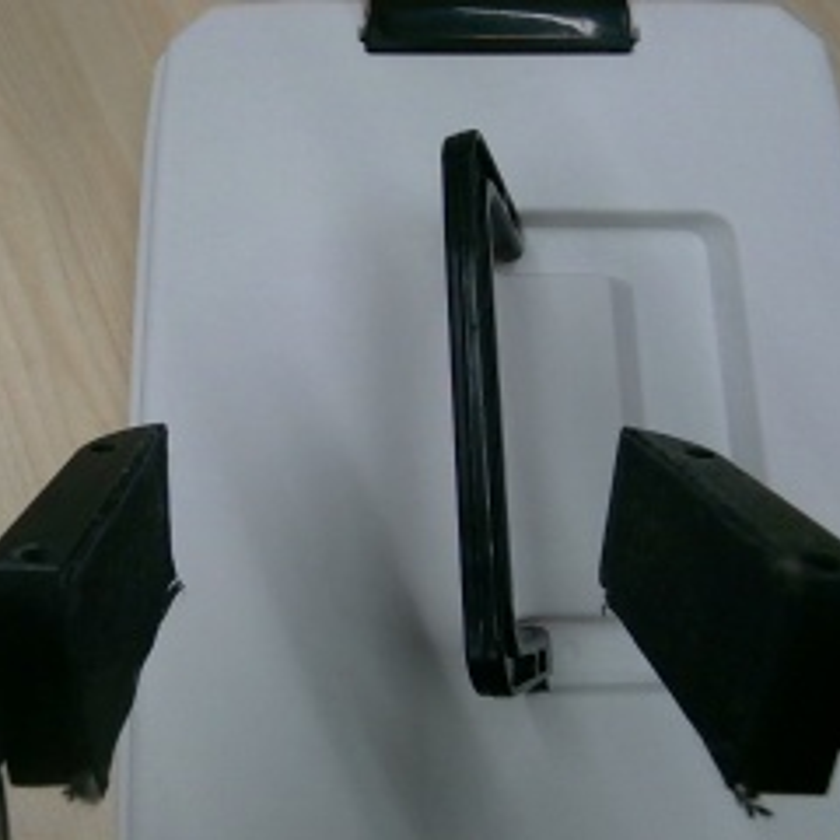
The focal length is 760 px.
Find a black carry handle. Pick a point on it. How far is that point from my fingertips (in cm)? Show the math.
Where the fingertips would meet: pixel (374, 464), depth ≈ 11.2 cm
Black carry handle: pixel (509, 649), depth ≈ 13.2 cm
Ahead = object depth − fingertip depth = 13.2 − 11.2 = 2.0 cm
Right of the fingertips ≈ 2.5 cm
Down from the fingertips ≈ 3.4 cm
Distance = √(ahead² + right² + down²) = √(2.0² + 2.5² + 3.4²) = 4.7 cm
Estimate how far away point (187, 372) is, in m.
0.183
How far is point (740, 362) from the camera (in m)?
0.185
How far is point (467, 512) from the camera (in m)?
0.133
